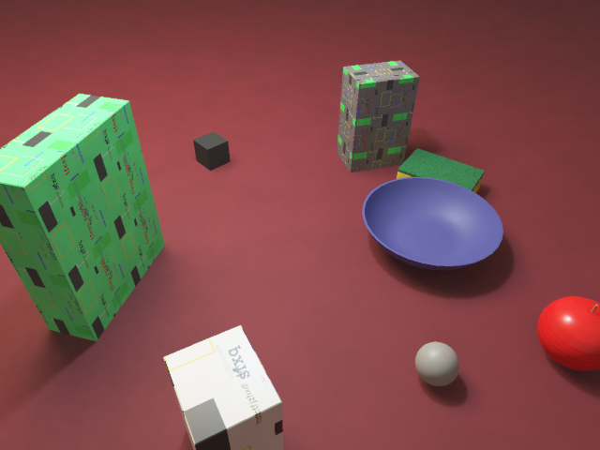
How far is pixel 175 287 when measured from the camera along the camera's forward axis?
562 millimetres

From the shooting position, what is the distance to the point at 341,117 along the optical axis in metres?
0.744

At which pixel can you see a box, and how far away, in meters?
[226, 395], 0.330 meters

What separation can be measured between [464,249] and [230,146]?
0.430 meters

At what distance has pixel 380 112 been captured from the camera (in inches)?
27.34

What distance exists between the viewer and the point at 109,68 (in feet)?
3.469

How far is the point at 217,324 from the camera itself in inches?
20.51

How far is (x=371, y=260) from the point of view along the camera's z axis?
602 mm

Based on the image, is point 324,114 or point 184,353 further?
point 324,114

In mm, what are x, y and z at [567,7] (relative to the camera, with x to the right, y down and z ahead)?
(855, -696, 1470)

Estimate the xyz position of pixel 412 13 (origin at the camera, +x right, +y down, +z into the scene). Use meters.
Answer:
(0.343, -0.643, 1.399)

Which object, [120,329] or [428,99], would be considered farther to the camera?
[428,99]

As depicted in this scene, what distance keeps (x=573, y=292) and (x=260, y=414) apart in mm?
440

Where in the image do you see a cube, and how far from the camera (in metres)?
(212, 151), 0.734 metres

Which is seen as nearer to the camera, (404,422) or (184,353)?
(184,353)

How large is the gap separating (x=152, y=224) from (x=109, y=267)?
0.091 metres

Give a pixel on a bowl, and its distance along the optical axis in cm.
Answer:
(432, 223), 65.3 cm

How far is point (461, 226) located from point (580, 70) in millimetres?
721

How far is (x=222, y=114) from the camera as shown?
897 millimetres

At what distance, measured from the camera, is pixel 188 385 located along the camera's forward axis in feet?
1.099
